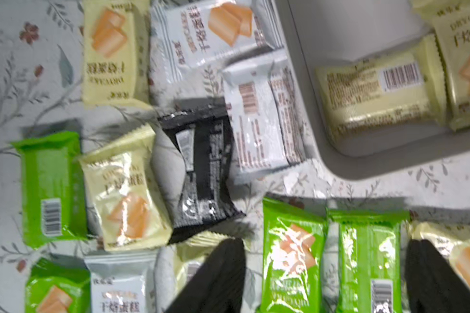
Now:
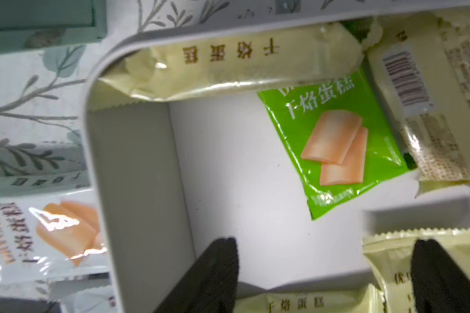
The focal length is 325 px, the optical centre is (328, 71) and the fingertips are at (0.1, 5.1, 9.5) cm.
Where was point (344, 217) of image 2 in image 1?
out of view
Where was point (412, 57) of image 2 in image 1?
out of view
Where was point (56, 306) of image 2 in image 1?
[217, 99]
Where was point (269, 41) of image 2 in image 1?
out of view
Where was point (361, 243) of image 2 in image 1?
[411, 1]
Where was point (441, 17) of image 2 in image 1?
out of view
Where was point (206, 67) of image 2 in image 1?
out of view
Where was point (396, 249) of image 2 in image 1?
[436, 0]
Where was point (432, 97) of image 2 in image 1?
out of view
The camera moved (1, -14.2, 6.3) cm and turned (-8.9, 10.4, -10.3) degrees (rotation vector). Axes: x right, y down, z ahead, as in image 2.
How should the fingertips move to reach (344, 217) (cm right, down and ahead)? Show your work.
In image 1: out of view, so can't triangulate
Estimated depth ≈ 15.6 cm
Right of the camera ≈ 0.8 cm
Down from the camera ≈ 6.6 cm
Offset = (right, down, depth) - fingertips = (0.8, 6.6, 15.6) - (0.1, 5.1, 9.5) = (0.7, 1.5, 6.1) cm
Is that point where the fingertips would close? no
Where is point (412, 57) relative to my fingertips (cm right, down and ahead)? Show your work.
In image 1: out of view, so can't triangulate
Estimated depth ≈ 12.0 cm
Right of the camera = (x - centre x) · depth / focal length = (412 - 328) · 12.0 / 325 = 3.1 cm
Down from the camera = (y - centre y) · depth / focal length = (57 - 71) · 12.0 / 325 = -0.5 cm
Offset = (right, down, depth) - fingertips = (3.1, -0.5, 12.0) - (0.1, 5.1, 9.5) = (3.0, -5.6, 2.5) cm
Is that point where the fingertips would close? no
